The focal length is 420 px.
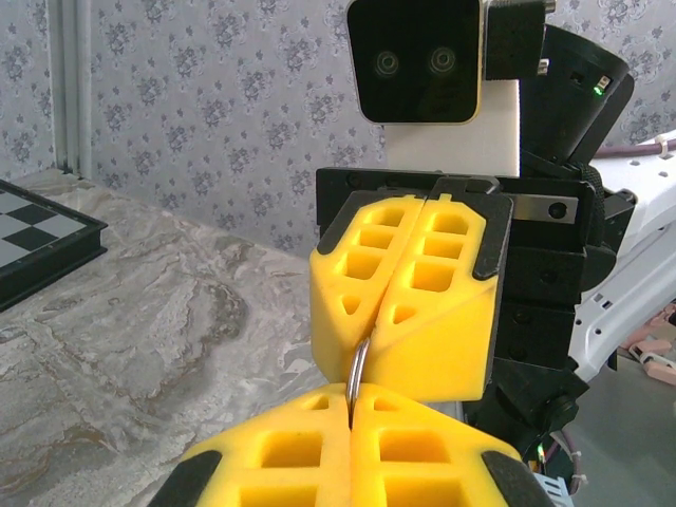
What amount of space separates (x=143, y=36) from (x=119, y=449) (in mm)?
613

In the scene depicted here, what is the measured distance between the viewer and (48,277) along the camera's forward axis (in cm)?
48.3

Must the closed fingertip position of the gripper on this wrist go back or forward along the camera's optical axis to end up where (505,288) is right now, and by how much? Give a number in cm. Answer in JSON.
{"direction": "forward", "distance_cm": 6.0}

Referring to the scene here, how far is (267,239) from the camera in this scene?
785 mm

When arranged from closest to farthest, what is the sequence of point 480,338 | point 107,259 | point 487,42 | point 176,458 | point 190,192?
point 480,338 < point 487,42 < point 176,458 < point 107,259 < point 190,192

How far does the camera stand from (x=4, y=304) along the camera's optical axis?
0.43 m

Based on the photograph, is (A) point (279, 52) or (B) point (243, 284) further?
(A) point (279, 52)

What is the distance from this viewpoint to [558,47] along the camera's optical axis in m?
0.18

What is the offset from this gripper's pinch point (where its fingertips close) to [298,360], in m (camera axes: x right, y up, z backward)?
(-0.056, -0.094, -0.411)

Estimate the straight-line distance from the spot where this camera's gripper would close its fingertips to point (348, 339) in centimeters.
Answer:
1.6

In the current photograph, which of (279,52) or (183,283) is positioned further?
(279,52)

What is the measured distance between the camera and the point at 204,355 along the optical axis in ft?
1.53

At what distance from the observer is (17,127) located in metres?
0.65

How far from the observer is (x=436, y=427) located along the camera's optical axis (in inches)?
2.77

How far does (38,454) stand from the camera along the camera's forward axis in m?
0.33

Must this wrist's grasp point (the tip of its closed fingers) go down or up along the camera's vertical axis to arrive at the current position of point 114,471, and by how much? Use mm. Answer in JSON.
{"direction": "down", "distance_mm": 144}

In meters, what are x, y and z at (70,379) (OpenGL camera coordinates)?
(-0.262, -0.120, -0.393)

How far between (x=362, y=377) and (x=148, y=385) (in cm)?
39.4

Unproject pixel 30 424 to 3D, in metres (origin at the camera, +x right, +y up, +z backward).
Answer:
(-0.267, -0.145, -0.349)

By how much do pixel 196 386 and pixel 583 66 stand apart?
42.2 cm

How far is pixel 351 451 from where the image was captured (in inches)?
2.50

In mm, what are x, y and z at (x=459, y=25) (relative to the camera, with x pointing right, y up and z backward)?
(35, 68, -123)

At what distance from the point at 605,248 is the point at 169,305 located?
466 millimetres

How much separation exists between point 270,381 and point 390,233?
0.39 meters

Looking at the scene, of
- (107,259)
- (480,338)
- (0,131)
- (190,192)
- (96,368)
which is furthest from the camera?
(190,192)

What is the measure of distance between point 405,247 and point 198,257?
0.55 metres
